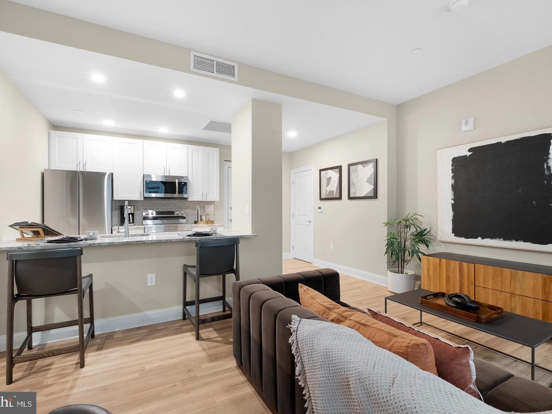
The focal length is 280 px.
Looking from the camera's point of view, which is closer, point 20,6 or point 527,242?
point 20,6

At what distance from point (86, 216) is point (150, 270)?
203 centimetres

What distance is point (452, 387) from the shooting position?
70 centimetres

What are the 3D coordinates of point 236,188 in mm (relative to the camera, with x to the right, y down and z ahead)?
(-540, -248, 3779)

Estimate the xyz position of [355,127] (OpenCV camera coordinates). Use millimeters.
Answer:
(1317, -1329, 4605)

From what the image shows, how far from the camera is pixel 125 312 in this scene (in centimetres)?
278

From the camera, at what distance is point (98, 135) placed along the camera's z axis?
475 centimetres

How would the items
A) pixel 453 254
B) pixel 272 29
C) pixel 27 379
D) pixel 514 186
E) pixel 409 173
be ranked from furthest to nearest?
pixel 409 173, pixel 453 254, pixel 514 186, pixel 272 29, pixel 27 379

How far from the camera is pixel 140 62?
101 inches

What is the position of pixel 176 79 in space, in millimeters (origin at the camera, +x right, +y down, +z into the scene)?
(-1034, -1321, 2896)

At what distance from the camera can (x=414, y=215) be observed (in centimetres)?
399

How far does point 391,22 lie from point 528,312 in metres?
2.87

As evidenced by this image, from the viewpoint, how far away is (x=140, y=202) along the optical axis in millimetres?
5240

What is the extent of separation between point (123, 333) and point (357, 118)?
399cm

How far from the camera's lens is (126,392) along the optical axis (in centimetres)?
184

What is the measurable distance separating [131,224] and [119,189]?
71cm

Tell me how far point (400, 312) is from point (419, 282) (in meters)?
0.99

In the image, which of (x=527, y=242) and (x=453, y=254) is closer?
(x=527, y=242)

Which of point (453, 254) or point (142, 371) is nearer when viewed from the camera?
point (142, 371)

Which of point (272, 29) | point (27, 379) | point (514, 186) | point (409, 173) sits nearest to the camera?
point (27, 379)

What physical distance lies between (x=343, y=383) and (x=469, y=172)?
11.0ft

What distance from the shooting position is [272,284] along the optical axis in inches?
81.8

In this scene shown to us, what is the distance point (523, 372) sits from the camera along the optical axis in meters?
2.00
